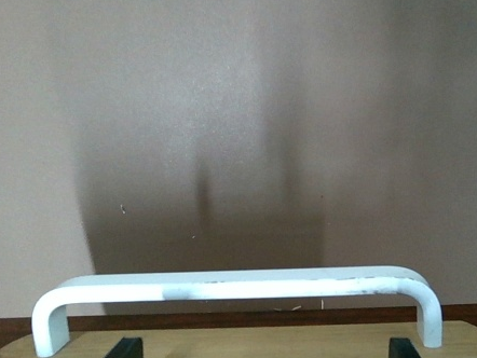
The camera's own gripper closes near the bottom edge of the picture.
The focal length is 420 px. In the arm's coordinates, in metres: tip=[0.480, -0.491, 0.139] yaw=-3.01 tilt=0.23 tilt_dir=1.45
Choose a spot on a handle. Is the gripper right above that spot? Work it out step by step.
Handle: pixel (236, 289)
Spot straight below the gripper: (290, 215)
Offset right in the picture ≈ -0.012 m
Offset up in the picture ≈ 0.021 m, after correcting for the viewing angle (in raw pixels, the point is below the landing spot)
Picture right, in the arm's axes = (cos(yaw), sin(yaw)) = (cos(-3.01), sin(-3.01)) = (-0.991, -0.131)
Picture up, in the arm's axes = (-sin(yaw), cos(yaw)) = (0.131, -0.991)
Move = offset right × picture right + offset up × picture up = -0.012 × (-0.991, -0.131) + 0.021 × (0.131, -0.991) = (0.015, -0.019) m
New position = tip + move = (0.480, -0.491) + (0.015, -0.019) = (0.495, -0.510) m
Length of the move = √(0.015² + (-0.019)²) = 0.024 m
Lined up (within 0.02 m)? 0.024 ≥ 0.02, so no
